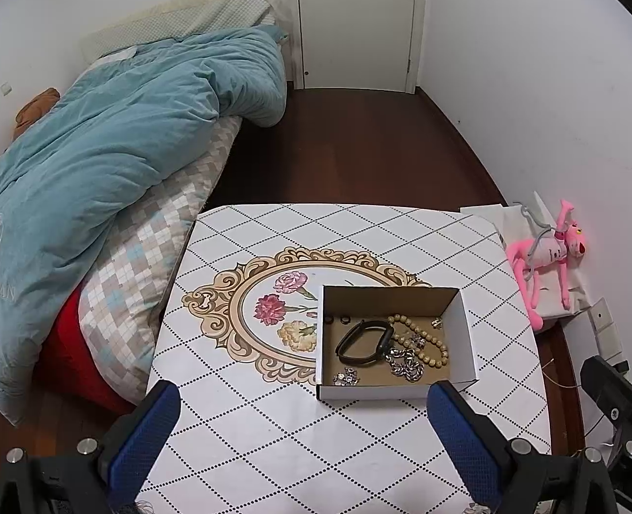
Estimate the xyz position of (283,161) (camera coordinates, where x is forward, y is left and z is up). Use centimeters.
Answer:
(142.7, 15.3, 47.2)

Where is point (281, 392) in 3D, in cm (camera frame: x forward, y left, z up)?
(33.7, 4.1, -16.4)

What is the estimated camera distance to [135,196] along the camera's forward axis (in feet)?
1.50

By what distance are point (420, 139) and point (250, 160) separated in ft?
3.20

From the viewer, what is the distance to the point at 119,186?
411 millimetres

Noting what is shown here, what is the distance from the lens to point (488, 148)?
122.6 centimetres

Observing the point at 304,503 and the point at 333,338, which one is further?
the point at 333,338

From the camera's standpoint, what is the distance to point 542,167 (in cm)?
84.2

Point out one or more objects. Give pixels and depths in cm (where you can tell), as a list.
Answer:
- teal duvet (69,173): 35.2 cm
- closed white door (356,26)
- open cardboard box (465,334): 31.6 cm
- table (250,452): 28.8 cm
- black band (365,341)
- silver chain (404,366)

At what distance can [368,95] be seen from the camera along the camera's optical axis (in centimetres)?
203.2

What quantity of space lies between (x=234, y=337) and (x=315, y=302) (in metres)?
0.12

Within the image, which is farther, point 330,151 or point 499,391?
point 330,151

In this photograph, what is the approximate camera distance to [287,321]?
399 millimetres

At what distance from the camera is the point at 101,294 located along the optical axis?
375mm

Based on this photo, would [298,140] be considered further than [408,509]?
Yes

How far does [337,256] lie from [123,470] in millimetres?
427

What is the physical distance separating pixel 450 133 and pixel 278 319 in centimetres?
175.2

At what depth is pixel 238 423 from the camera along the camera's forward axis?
31.0 centimetres
